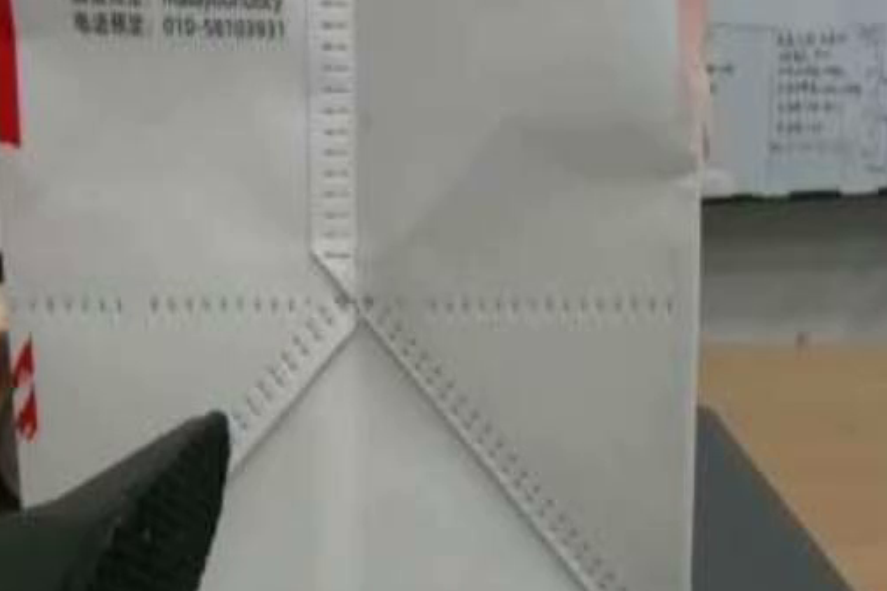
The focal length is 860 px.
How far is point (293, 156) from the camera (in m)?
0.24
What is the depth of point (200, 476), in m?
0.11
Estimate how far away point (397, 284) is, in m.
0.24
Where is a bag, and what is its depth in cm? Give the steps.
Location: (344, 74)
Edge pixels: (4, 242), (696, 242)
Size in pixels = 696 - 4 = 692 px
Actual size ≈ 19.2 cm
Distance from the camera = focal length * actual size / size in pixels = 860 * 19.2 / 692 = 23.9 cm
